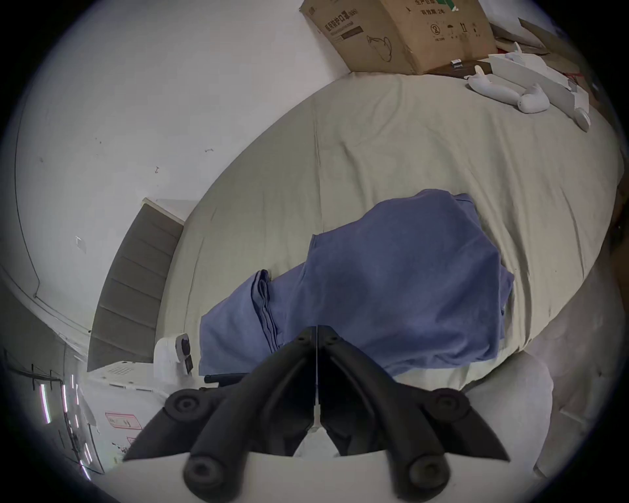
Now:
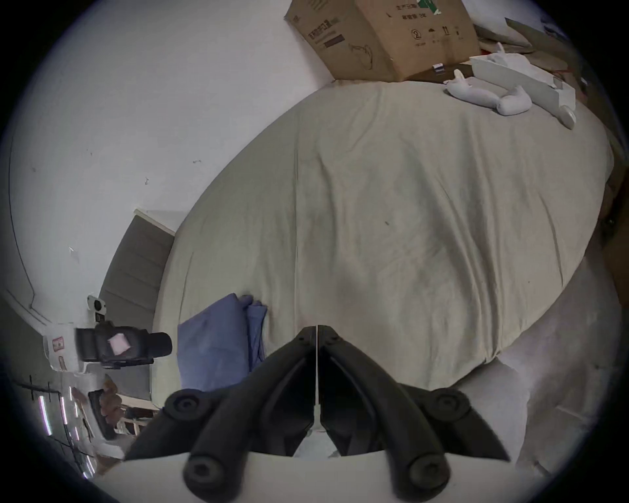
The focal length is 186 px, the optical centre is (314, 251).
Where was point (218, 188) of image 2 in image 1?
[230, 176]
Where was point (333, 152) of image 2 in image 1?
[357, 139]
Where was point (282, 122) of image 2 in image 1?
[297, 112]
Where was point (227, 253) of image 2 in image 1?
[242, 239]
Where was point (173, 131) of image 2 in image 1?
[184, 119]
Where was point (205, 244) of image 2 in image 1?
[217, 231]
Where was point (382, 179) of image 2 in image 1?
[412, 165]
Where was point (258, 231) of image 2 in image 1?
[277, 216]
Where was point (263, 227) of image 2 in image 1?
[283, 212]
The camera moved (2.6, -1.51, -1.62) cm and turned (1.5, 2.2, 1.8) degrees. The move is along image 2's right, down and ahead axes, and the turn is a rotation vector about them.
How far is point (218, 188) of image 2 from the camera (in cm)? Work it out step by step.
Match in image 1: (230, 176)
Lens distortion: too large to triangulate
Depth by eye ~ 78.8 cm
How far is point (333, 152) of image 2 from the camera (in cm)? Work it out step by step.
Match in image 1: (357, 139)
Lens distortion: too large to triangulate
Depth by eye ~ 34.0 cm
